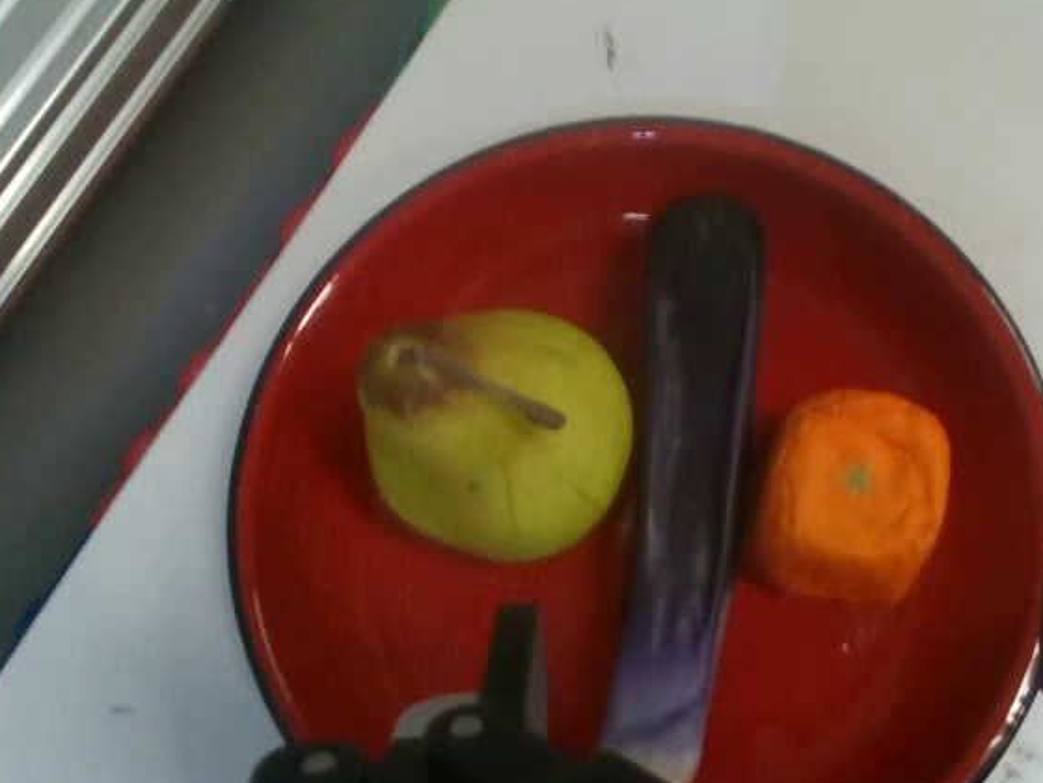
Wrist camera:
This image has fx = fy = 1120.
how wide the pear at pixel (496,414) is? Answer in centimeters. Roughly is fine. Close to 7 centimeters.
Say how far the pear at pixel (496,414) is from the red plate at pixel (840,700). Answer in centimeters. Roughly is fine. Best guess: 14 centimeters.
